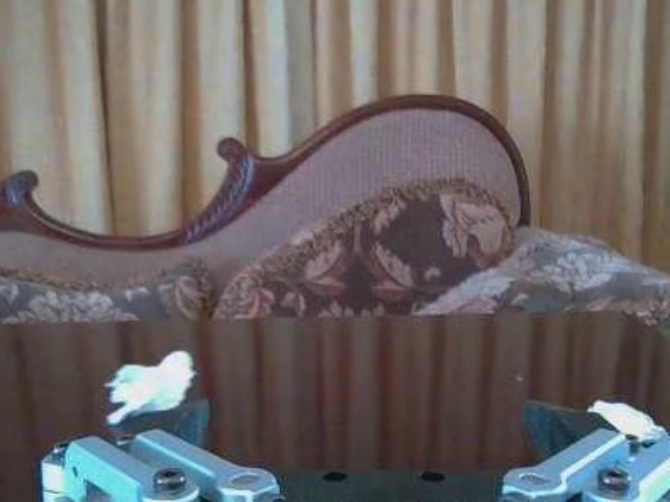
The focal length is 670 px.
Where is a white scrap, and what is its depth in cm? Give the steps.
Pixel: (141, 390)
Edge pixels: (111, 397), (196, 373)
Size in pixels = sqrt((196 - 111)**2 + (397 - 373)**2) = 88 px
True size ~ 5.6 cm
Distance from the camera = focal length * true size / size in pixels = 670 * 5.6 / 88 = 42.6 cm
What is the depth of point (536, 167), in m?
2.36
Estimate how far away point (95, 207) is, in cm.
226.8
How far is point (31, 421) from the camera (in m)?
0.42
